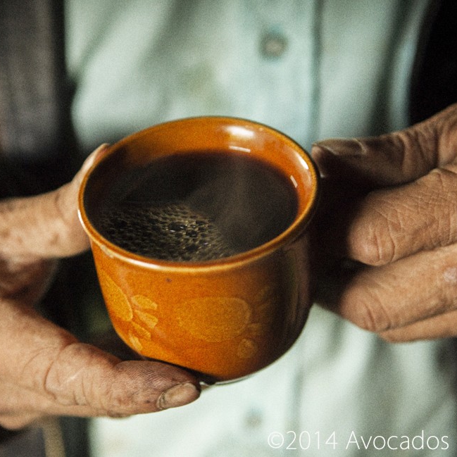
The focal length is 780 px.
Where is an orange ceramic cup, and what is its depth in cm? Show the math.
Position in the image: (218, 290)
Opposite edges: (193, 120), (221, 381)
Size in pixels = sqrt((221 - 193)**2 + (381 - 120)**2) = 262 px
Real size ~ 8.7 cm
Depth = focal length * real size / size in pixels = 780 * 8.7 / 262 = 25.9 cm
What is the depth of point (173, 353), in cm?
26.7
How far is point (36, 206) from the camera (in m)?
0.315
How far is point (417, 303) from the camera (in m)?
0.306
